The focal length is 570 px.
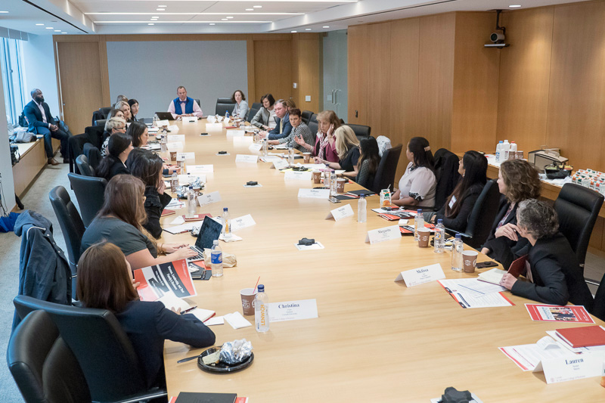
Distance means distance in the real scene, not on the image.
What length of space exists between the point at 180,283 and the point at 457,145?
538cm

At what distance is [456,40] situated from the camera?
7203 mm

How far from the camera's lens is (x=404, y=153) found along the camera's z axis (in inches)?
349

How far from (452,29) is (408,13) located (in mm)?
643

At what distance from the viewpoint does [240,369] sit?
2.22 meters

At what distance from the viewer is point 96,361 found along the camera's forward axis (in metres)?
2.29

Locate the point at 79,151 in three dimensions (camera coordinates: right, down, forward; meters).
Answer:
(-2.88, -0.64, 7.32)

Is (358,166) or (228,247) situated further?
(358,166)

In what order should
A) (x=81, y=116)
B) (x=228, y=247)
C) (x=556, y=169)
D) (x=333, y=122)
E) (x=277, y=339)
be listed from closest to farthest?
(x=277, y=339)
(x=228, y=247)
(x=556, y=169)
(x=333, y=122)
(x=81, y=116)

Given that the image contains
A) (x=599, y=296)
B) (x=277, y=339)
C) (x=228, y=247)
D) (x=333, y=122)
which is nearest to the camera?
(x=277, y=339)

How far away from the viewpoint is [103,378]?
7.61 ft

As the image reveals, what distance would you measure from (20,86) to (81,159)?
31.9 ft

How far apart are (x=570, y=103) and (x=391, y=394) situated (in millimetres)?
5237

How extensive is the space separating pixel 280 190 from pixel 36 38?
11644 mm

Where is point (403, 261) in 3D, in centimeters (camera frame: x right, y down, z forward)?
(61, 36, 344)

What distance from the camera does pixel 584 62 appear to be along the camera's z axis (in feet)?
19.6

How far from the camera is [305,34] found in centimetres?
1476

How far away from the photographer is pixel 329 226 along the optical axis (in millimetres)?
4207

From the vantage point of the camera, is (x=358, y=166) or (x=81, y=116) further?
(x=81, y=116)

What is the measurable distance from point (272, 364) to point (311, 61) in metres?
13.3

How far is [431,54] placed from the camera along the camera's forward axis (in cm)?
780

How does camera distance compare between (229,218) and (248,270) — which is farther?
(229,218)

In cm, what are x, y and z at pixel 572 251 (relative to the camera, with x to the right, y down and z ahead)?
(155, 29, 324)
